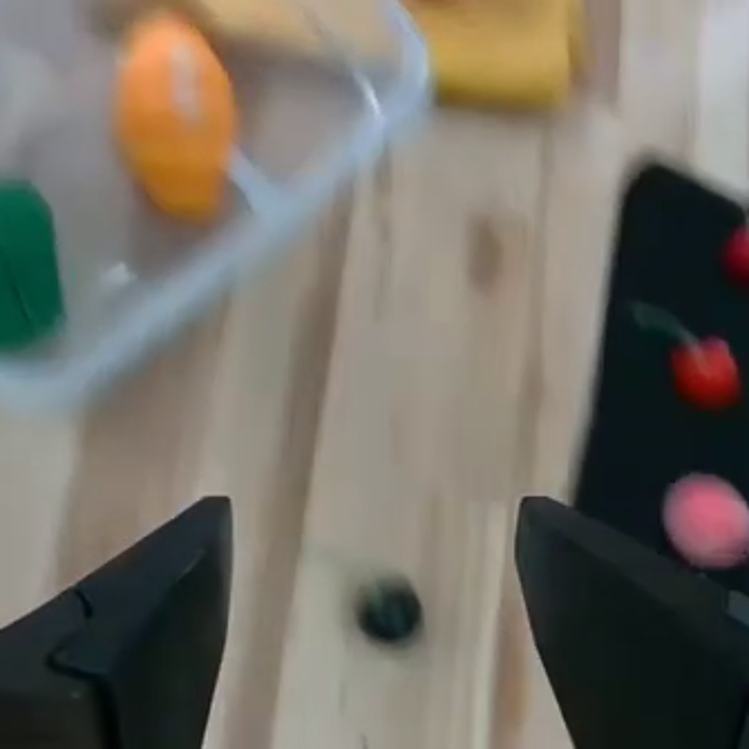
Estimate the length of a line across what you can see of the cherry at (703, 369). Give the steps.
Physical size ≈ 5.0 cm
Opposite edges: (672, 316), (726, 408)
Size in pixels = √((726 - 672)² + (408 - 316)²) = 107 px
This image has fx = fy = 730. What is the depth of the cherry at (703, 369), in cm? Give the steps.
Depth = focal length × physical size / size in pixels = 730 × 5.0 / 107 = 34.1 cm
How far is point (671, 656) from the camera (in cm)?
6.9
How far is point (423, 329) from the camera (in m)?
0.313
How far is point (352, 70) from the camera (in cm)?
31.8
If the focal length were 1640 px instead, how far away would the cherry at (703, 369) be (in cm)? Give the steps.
Depth = focal length × physical size / size in pixels = 1640 × 5.0 / 107 = 76.6 cm
